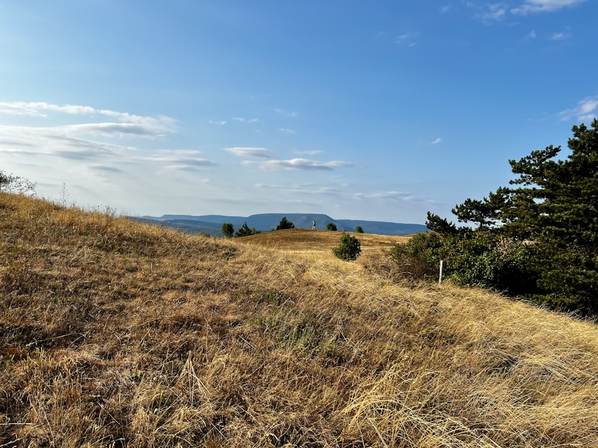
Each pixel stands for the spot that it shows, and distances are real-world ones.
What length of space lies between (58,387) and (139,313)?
1625mm

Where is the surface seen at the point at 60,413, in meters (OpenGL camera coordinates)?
(-1.93, -1.54, -2.81)

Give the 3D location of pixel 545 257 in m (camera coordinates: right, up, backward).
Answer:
(8.82, -1.21, -12.38)

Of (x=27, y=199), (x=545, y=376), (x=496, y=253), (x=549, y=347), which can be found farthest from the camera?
(x=496, y=253)

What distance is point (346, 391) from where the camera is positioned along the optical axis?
3549mm

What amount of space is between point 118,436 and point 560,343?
6424mm

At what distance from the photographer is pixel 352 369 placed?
3.98 meters

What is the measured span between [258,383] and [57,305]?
2.99m

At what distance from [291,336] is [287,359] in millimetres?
632

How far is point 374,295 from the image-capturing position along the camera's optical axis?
22.2 ft

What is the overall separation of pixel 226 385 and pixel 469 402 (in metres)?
2.44

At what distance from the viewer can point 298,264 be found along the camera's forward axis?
9.09m

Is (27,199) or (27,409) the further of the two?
(27,199)

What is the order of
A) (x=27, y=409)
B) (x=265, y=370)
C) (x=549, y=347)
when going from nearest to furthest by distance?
(x=27, y=409), (x=265, y=370), (x=549, y=347)

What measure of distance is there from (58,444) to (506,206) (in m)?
20.8

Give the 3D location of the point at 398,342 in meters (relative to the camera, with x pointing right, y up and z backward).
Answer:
(1.40, -1.67, -4.88)

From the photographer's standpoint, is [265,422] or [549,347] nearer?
[265,422]

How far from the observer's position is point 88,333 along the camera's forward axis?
13.4 ft

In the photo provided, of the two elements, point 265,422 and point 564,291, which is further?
point 564,291

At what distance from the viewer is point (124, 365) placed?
355 cm

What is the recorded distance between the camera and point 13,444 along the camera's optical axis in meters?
2.57

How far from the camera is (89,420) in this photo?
9.14 ft

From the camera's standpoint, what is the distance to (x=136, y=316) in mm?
4562
